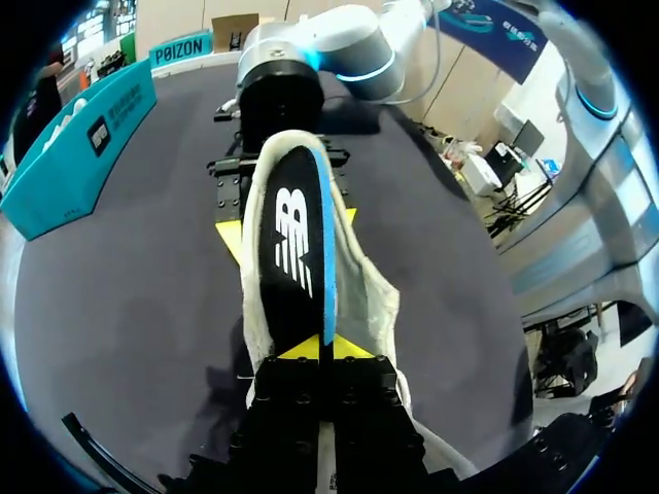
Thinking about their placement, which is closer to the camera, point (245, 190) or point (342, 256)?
point (342, 256)

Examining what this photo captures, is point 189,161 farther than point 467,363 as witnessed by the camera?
Yes

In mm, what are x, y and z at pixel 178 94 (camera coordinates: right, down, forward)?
(-378, -402, 341)

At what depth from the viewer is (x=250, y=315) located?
0.111m

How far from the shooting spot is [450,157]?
74.21 inches

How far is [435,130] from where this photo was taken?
81.43 inches

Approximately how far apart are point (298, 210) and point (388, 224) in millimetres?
176

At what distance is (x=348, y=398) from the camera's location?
2.58 inches

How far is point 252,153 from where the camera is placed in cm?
18.2

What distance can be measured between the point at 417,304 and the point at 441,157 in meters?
0.340

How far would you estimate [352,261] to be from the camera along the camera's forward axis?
5.05 inches

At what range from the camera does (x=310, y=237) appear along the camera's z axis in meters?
0.107

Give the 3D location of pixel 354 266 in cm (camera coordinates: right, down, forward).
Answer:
(1.6, 0.8, 12.7)

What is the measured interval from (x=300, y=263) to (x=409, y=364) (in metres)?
0.162

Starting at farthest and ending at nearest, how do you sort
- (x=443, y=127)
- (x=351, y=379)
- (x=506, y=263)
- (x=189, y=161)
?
(x=443, y=127) → (x=506, y=263) → (x=189, y=161) → (x=351, y=379)

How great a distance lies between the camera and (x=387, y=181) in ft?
0.989

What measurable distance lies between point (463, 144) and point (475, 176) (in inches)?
14.99

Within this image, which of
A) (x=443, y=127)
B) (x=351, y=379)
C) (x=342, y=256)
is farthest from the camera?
(x=443, y=127)

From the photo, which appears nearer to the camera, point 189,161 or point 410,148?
point 189,161

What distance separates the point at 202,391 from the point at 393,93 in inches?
17.67

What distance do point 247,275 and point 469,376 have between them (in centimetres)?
26.4

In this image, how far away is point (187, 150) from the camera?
0.833 ft

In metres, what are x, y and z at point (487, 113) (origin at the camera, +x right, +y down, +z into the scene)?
(1.908, -1.653, 1.658)
